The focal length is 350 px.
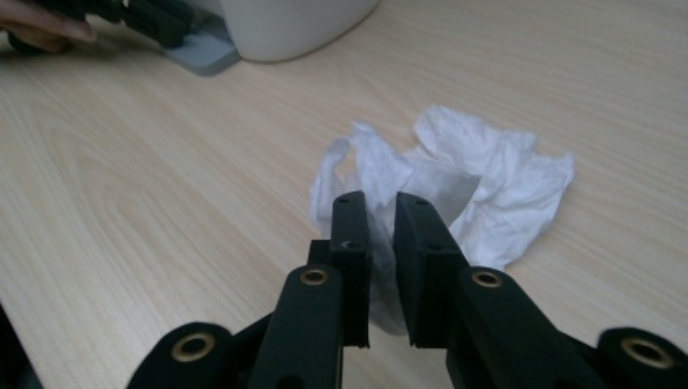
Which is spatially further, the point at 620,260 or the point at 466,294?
the point at 620,260

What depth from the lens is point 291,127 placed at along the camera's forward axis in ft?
0.806

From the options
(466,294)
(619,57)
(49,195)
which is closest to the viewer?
(466,294)

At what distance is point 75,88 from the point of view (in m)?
0.278

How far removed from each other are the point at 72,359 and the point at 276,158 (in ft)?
0.475

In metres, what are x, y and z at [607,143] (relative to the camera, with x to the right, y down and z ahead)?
(0.173, -0.033, 0.230)

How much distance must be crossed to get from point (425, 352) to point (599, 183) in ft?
0.492

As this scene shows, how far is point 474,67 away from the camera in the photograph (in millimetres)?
281

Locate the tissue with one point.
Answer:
(487, 179)

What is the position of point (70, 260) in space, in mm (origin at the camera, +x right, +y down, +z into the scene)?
(-147, 36, 188)

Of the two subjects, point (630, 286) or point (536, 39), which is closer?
point (630, 286)

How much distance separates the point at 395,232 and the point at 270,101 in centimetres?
19.1

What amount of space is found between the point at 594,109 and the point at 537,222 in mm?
130

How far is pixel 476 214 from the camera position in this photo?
0.599 ft

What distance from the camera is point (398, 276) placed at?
93 mm

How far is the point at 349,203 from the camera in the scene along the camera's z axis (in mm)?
100

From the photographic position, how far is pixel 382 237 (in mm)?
106

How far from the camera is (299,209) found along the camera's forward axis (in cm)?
20.5
